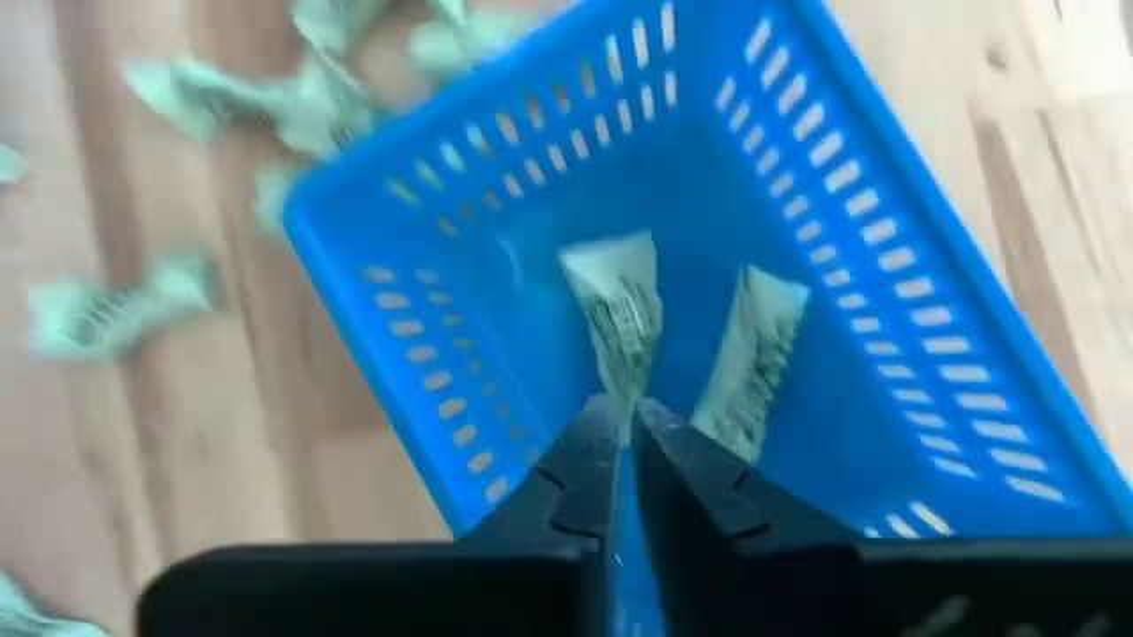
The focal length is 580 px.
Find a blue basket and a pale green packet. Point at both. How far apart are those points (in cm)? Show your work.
Blue basket: at (682, 117), depth: about 15.8 cm
Pale green packet: at (92, 321), depth: about 17.1 cm
Gap in the image plane: about 18.4 cm
Depth gap = 17.1 - 15.8 = 1.3 cm
Distance = sqrt(gap in the image plane^2 + depth gap^2) = sqrt(18.4^2 + 1.3^2) = 18.4 cm
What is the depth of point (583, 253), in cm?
16.0
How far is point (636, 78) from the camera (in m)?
0.14
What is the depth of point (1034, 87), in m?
0.16
